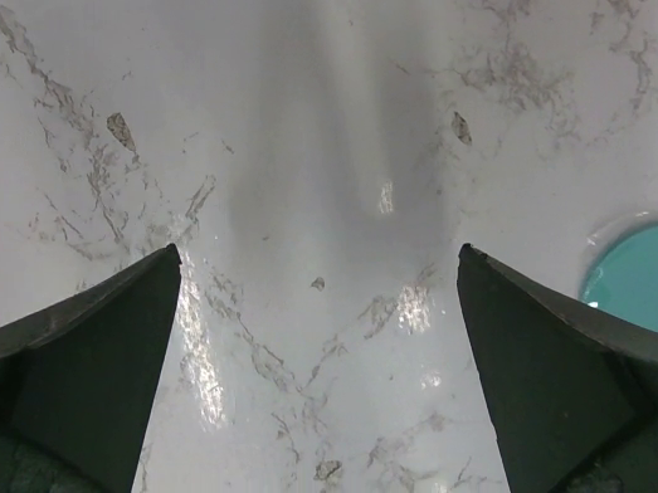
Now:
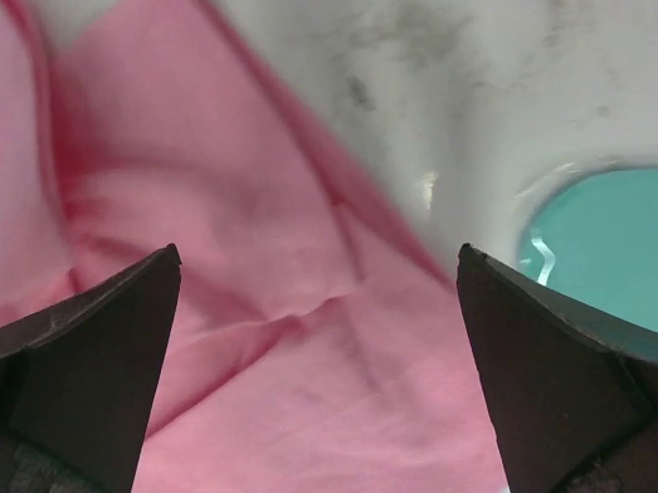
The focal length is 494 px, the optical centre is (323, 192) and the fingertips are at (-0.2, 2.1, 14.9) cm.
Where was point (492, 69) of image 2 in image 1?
[581, 122]
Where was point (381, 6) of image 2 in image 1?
[491, 53]
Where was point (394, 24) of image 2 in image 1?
[501, 70]
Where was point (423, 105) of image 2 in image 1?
[516, 146]
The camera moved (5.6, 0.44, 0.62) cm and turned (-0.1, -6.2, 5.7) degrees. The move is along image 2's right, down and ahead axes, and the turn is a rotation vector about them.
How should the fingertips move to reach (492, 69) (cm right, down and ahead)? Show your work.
Match in image 1: (581, 122)
Lens distortion: small
Without the rotation = (581, 122) rotated by (0.1, 6.2, -5.7) degrees = (644, 87)
Disparity in x = 644 - 492 = 152 px
Pixels from centre = 644 - 323 = 321 px
Depth = (focal length × move right - pixels from centre × move ahead) / disparity = (494 × 5.6 - 321 × 0.62) / 152 = (2766.4 - 199.02) / 152 = 2567.38 / 152 = 16.9 cm
Right of the camera = (x - centre x) × depth / focal length = (492 - 323) × 16.9 / 494 = 5.8 cm
Down from the camera = (y - centre y) × depth / focal length = (69 - 192) × 16.9 / 494 = -4.2 cm
From the fingertips = (right, down, depth) - fingertips = (5.8, -4.2, 16.9) - (-0.2, 2.1, 14.9) = (6.0, -6.3, 2.0) cm
Would closing now pinch that exact spot? no
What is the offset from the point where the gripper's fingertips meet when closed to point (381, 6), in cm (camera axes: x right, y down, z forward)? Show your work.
Match in image 1: (491, 53)
Lens distortion: small
Without the rotation = (491, 53) rotated by (0.1, 6.2, -5.7) degrees = (538, 27)
Disparity in x = 538 - 381 = 157 px
Pixels from centre = 538 - 323 = 215 px
Depth = (focal length × move right - pixels from centre × move ahead) / disparity = (494 × 5.6 - 215 × 0.62) / 157 = (2766.4 - 133.3) / 157 = 2633.1 / 157 = 16.8 cm
Right of the camera = (x - centre x) × depth / focal length = (381 - 323) × 16.8 / 494 = 2.0 cm
Down from the camera = (y - centre y) × depth / focal length = (6 - 192) × 16.8 / 494 = -6.3 cm
From the fingertips = (right, down, depth) - fingertips = (2.0, -6.3, 16.8) - (-0.2, 2.1, 14.9) = (2.2, -8.4, 1.9) cm
Would closing now pinch that exact spot? no
